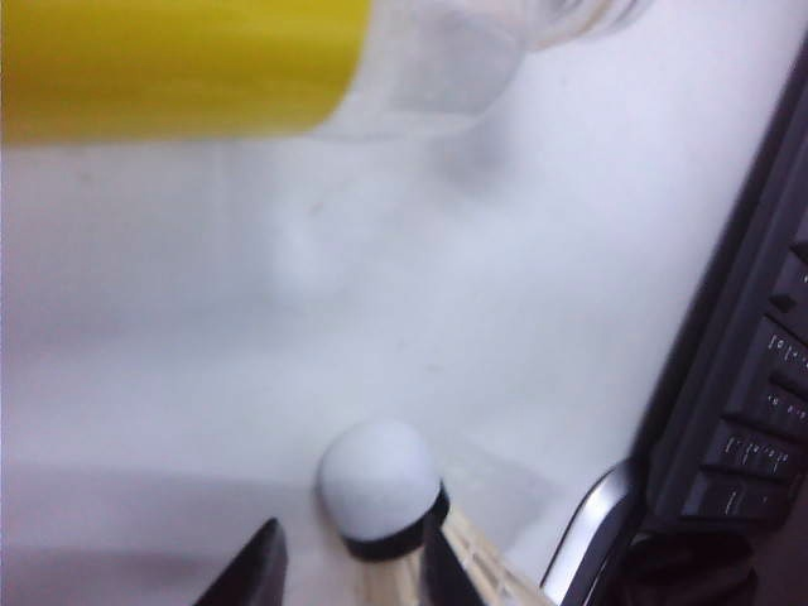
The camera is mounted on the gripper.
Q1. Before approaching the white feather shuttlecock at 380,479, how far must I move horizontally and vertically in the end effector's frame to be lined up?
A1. Right by 0.1 centimetres, down by 2.7 centimetres

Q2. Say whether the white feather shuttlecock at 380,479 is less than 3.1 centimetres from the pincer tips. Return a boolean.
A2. False

